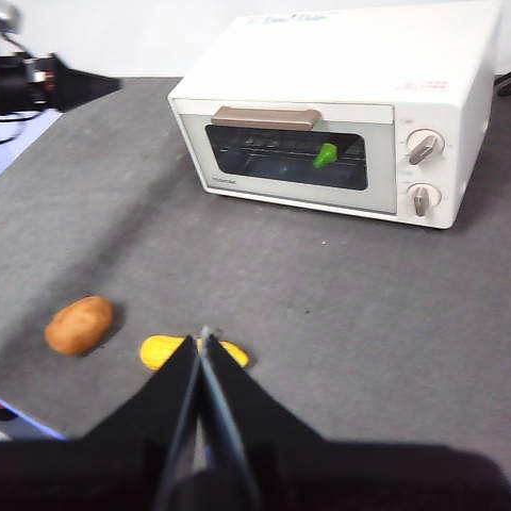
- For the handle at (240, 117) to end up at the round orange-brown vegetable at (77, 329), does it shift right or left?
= left
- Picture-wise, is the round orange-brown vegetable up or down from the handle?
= down
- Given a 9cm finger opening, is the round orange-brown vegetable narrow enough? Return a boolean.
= true
